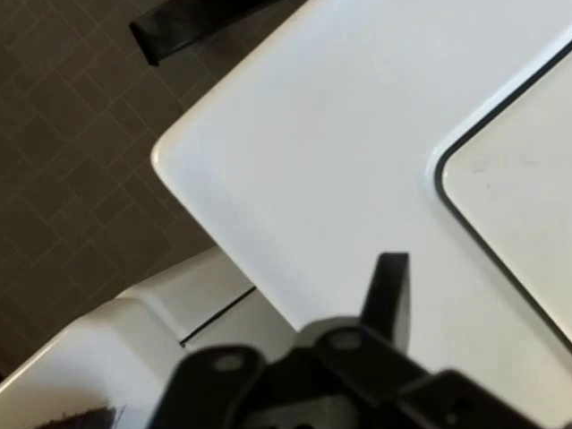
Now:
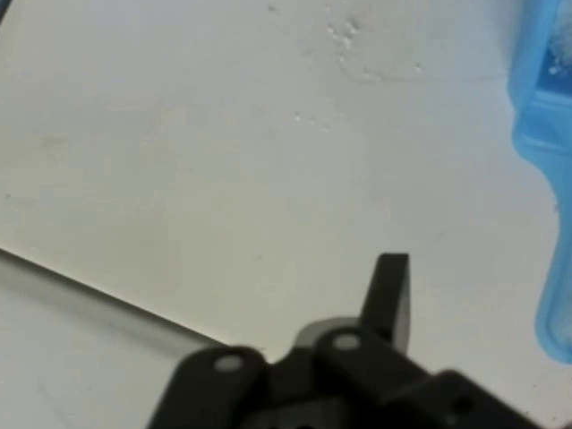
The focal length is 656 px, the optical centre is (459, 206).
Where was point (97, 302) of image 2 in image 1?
[503, 269]
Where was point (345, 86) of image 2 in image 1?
out of view
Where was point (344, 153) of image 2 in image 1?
out of view
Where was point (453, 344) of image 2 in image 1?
out of view
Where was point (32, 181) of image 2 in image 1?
[504, 181]
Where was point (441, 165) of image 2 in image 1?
out of view
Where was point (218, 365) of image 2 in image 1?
on the gripper
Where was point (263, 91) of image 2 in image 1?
out of view
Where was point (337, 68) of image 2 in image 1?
out of view
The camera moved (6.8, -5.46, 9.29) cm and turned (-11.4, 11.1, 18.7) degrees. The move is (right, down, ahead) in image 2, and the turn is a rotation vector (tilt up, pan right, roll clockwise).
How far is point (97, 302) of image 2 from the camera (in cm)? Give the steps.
Same point in image 1: (503, 269)
Lens distortion: small
Without the rotation = (503, 269) rotated by (11.4, -11.1, -18.7) degrees = (374, 143)
Shift in x = 374 − 97 = 277 px
Pixels from centre = 374 − 459 = -85 px
Depth = (focal length × move right − pixels from centre × move ahead) / shift = (656 × 6.8 − (-85) × 9.29) / 277 = (4460.8 − (-789.65)) / 277 = 5250.45 / 277 = 19.0 cm
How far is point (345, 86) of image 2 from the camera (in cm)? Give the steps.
Same point in image 1: out of view, so can't triangulate
Depth by eye ≈ 18.5 cm
